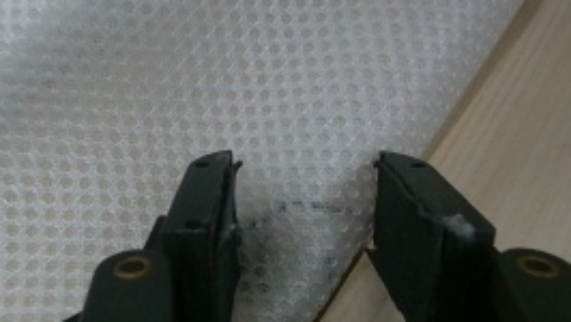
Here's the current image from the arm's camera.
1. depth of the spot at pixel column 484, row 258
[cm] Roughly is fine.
7 cm.
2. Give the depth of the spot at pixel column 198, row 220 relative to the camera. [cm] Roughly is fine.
7 cm.
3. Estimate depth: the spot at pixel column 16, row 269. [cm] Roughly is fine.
9 cm.
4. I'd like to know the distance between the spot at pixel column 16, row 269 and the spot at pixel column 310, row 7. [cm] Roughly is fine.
9 cm.
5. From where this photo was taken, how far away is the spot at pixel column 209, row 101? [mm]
106 mm.
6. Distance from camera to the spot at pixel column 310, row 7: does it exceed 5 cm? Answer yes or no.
Yes.
